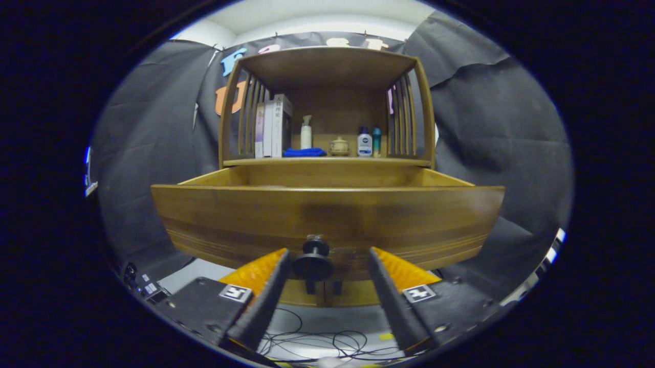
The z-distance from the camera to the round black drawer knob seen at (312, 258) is 12 centimeters.
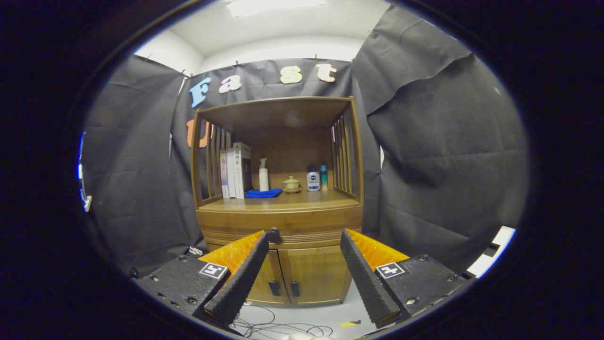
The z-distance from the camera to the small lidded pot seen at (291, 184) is 69 centimeters.
